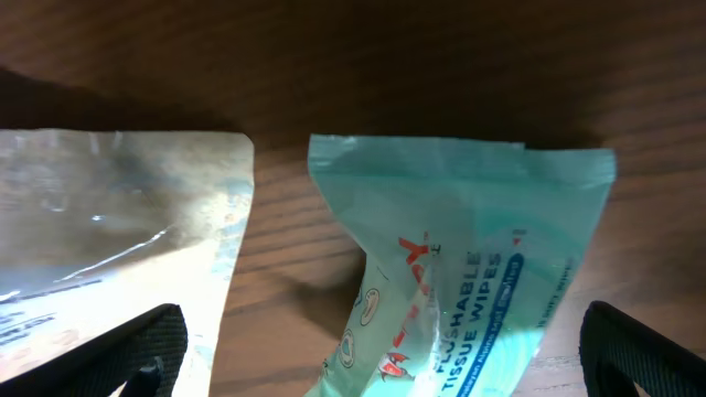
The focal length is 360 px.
In camera coordinates, the spot at (577, 108) has a depth of 10 cm.
Along the camera's viewing axis, the spot at (49, 255) is 10 cm out.
Between the spot at (439, 238) and the spot at (203, 293), the lens is nearest to the spot at (439, 238).
